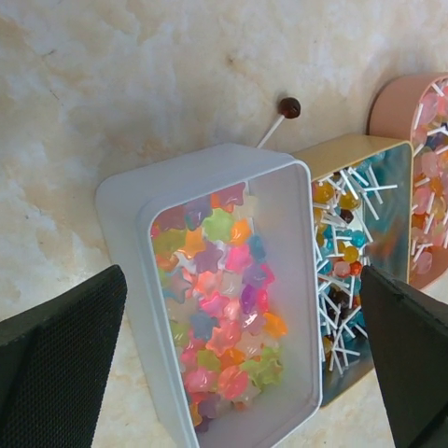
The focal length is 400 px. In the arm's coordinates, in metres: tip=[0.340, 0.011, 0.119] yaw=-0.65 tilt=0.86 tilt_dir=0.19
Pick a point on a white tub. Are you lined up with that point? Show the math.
White tub: at (120, 202)
Going straight down, the gripper lands at: (130, 218)
Error right in the picture ≈ -0.017 m
Error up in the picture ≈ 0.017 m
Picture right, in the arm's axes = (cos(yaw), sin(yaw)) = (cos(-0.65), sin(-0.65)) = (0.796, -0.605)
Picture up, in the arm's axes = (-sin(yaw), cos(yaw)) = (0.605, 0.796)
Move = error right · picture right + error up · picture up = -0.017 · (0.796, -0.605) + 0.017 · (0.605, 0.796) = (-0.003, 0.024) m
Goal = tip + move = (0.340, 0.011) + (-0.003, 0.024) = (0.337, 0.035) m
Distance to move = √((-0.003)² + 0.024²) = 0.024 m
Lined up (within 0.02 m)? 0.024 ≥ 0.02, so no
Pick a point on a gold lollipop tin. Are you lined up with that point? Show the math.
Gold lollipop tin: at (349, 154)
Going straight down, the gripper lands at: (130, 218)
Error right in the picture ≈ 0.138 m
Error up in the picture ≈ 0.032 m
Picture right, in the arm's axes = (cos(yaw), sin(yaw)) = (cos(-0.65), sin(-0.65)) = (0.796, -0.605)
Picture up, in the arm's axes = (-sin(yaw), cos(yaw)) = (0.605, 0.796)
Move = error right · picture right + error up · picture up = 0.138 · (0.796, -0.605) + 0.032 · (0.605, 0.796) = (0.129, -0.058) m
Goal = tip + move = (0.340, 0.011) + (0.129, -0.058) = (0.469, -0.047) m
Distance to move = √(0.129² + (-0.058)²) = 0.141 m
Lined up (within 0.02 m)? 0.141 ≥ 0.02, so no
